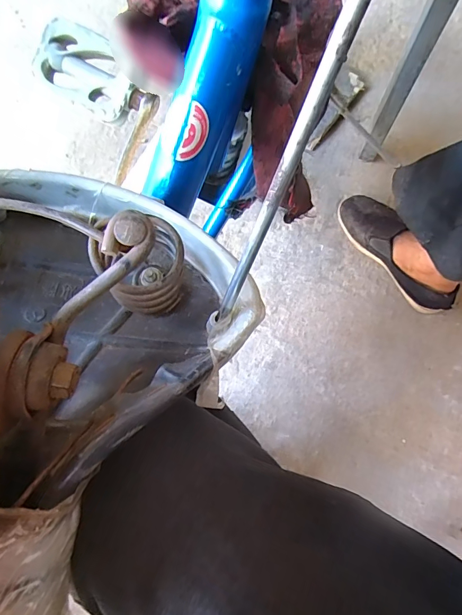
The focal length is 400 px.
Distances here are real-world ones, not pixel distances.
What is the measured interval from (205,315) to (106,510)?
0.107 m

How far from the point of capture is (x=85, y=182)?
0.748 feet

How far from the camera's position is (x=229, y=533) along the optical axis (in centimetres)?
18.9

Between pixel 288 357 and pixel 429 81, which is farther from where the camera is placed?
pixel 429 81

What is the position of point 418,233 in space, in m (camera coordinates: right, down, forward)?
(0.265, -0.104, 0.557)

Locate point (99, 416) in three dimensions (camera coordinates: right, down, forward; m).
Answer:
(-0.053, 0.044, 0.159)

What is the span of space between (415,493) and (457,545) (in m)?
0.085

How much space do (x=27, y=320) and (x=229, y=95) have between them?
0.568ft

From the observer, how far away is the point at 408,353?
0.675m

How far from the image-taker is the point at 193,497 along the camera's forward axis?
0.188 metres

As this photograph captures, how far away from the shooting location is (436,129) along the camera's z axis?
798 millimetres

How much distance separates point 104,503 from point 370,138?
2.337 feet

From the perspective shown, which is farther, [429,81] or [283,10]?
[429,81]

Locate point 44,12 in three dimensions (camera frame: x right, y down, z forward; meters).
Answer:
(-0.453, -0.715, 0.959)

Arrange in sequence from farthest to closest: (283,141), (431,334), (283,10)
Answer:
(431,334), (283,141), (283,10)

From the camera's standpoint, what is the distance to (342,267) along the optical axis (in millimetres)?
726

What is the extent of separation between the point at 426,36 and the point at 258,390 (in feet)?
1.856

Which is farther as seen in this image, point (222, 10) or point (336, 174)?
point (336, 174)

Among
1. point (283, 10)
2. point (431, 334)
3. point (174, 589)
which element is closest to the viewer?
point (174, 589)

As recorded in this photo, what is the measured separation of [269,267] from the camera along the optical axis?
0.730 metres

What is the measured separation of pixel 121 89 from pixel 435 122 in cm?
69.3

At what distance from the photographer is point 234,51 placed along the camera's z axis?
0.217 meters

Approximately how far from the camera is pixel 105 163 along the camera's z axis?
82.7cm
